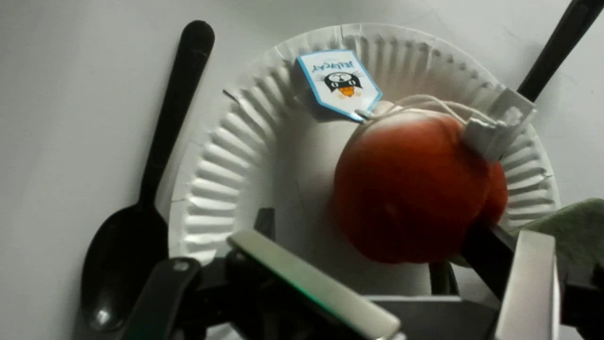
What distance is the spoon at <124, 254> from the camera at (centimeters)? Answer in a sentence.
In this image, the depth of the spoon at <124, 254> is roughly 16.9 cm.
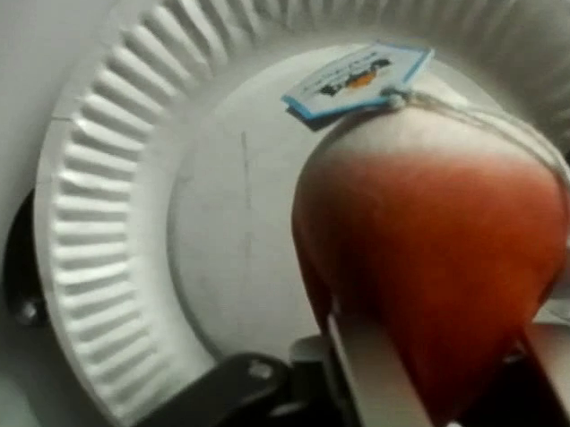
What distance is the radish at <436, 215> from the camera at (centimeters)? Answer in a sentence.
In this image, the depth of the radish at <436, 215> is roughly 12.0 cm.
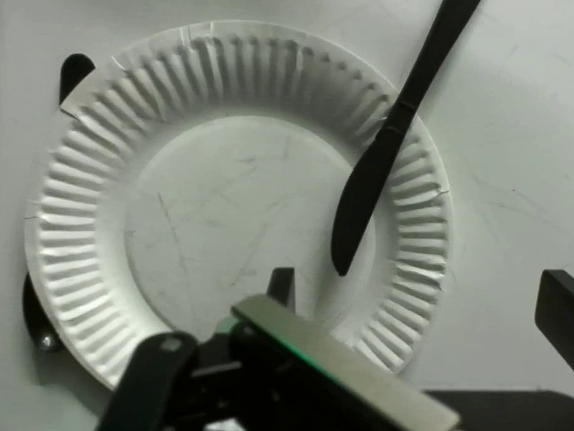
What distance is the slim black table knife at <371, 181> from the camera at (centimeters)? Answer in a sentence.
In this image, the depth of the slim black table knife at <371, 181> is roughly 23.8 cm.
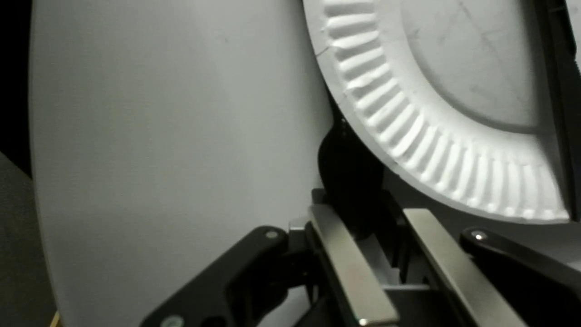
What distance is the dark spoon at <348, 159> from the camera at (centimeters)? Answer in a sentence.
In this image, the depth of the dark spoon at <348, 159> is roughly 16.5 cm.
